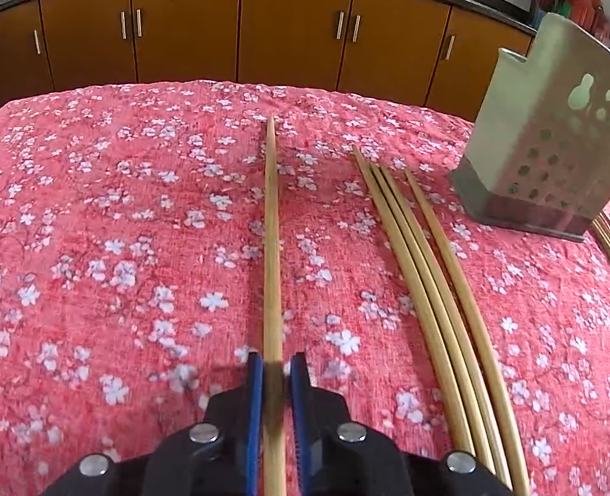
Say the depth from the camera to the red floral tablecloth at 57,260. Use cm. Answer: ~13.9 centimeters
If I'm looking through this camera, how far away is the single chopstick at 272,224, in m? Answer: ~0.172 meters
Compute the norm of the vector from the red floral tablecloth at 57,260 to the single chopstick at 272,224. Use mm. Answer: ~107 millimeters
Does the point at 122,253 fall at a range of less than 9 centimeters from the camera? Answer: No
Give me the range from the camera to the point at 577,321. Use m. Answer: ~0.163 meters
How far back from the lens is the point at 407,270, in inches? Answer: ~6.4 inches
